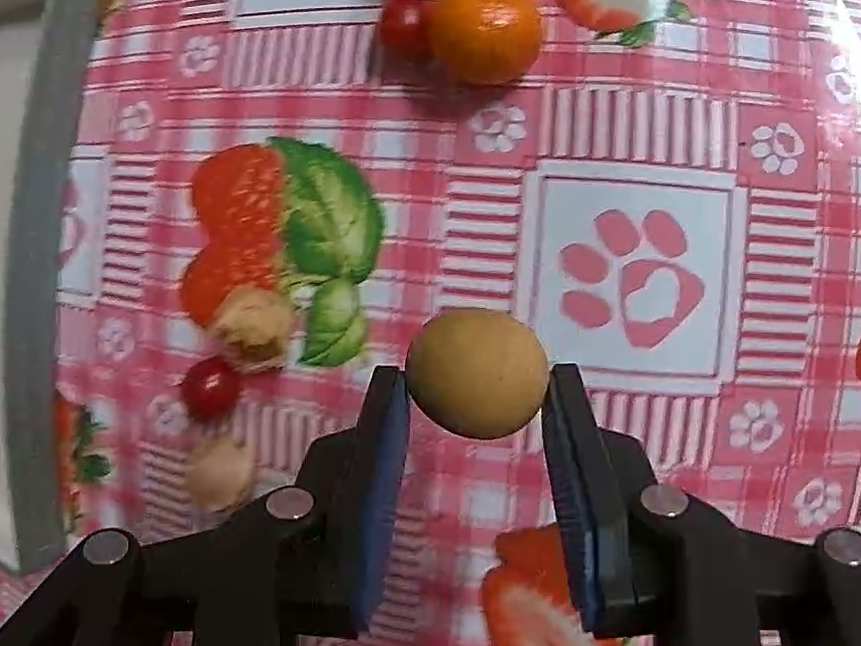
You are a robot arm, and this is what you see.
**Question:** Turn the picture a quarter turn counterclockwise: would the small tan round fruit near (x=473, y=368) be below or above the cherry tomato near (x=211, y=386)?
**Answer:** above

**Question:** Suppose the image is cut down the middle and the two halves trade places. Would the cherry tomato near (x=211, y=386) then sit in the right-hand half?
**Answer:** yes

